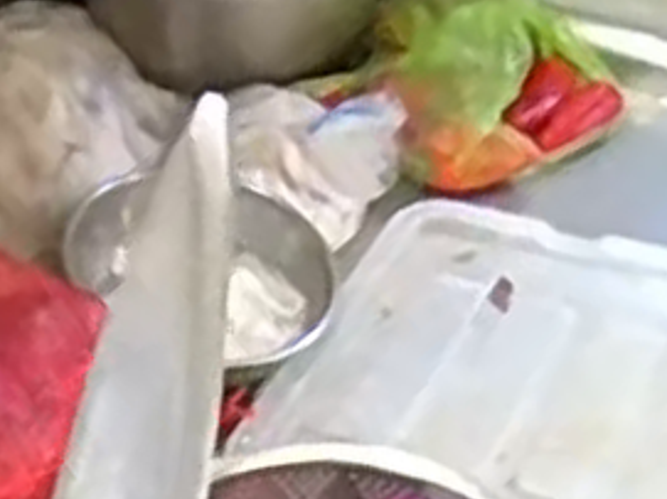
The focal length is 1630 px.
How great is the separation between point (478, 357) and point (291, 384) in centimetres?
12.0

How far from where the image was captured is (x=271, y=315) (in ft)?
3.376

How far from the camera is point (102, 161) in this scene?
41.70 inches

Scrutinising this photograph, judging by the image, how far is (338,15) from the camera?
1.232 meters

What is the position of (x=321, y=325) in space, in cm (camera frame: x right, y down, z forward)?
(-0.8, 4.8, 102.7)

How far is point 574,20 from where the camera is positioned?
1302 millimetres

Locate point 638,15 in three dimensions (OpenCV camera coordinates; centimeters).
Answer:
(23.6, -18.2, 129.0)

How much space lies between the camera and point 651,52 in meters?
1.290

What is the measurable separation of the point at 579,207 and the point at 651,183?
65mm

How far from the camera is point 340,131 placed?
3.631 feet

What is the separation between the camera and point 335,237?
112.5 cm

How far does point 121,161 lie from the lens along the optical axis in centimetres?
106.9

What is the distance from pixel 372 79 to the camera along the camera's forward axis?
116.3cm

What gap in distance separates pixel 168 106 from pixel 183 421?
810 mm

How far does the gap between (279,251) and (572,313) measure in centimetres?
19.0

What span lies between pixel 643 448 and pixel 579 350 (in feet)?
0.285

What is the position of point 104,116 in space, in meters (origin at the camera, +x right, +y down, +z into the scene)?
(-0.152, -0.088, 1.074)
